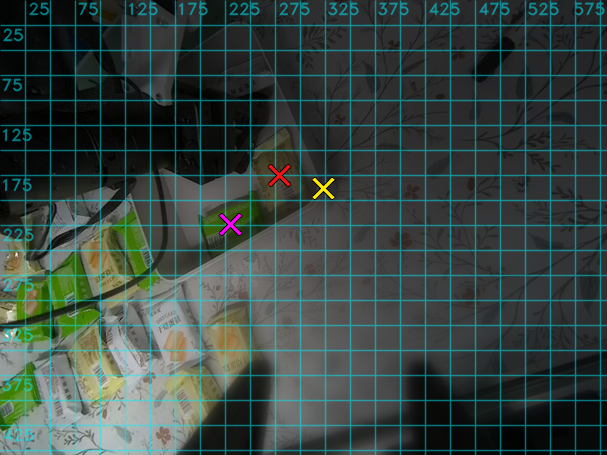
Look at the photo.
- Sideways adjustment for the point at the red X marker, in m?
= 0.066 to the left
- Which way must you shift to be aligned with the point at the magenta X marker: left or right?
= left
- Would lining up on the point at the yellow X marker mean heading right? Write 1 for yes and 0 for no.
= 0
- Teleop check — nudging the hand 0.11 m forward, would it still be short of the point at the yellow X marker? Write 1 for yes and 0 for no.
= 1
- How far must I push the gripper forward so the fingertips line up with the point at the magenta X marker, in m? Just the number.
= 0.210
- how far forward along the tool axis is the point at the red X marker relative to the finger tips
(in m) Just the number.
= 0.223
